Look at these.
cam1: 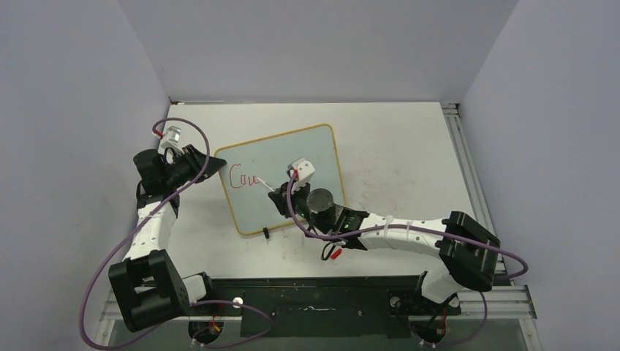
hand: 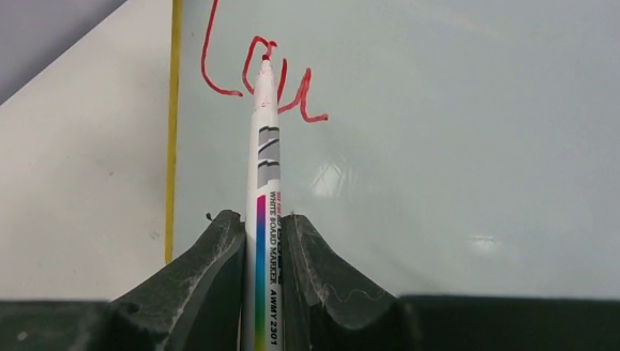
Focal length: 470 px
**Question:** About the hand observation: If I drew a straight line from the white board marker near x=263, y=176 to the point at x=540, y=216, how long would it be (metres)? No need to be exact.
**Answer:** It's about 0.12 meters.

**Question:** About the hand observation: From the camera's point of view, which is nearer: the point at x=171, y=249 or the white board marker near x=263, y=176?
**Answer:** The closer one is the white board marker near x=263, y=176.

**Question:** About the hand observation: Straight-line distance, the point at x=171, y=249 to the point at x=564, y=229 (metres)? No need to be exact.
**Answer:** I'd say 0.23 meters.

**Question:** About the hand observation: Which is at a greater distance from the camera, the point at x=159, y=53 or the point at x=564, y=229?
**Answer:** It would be the point at x=159, y=53.

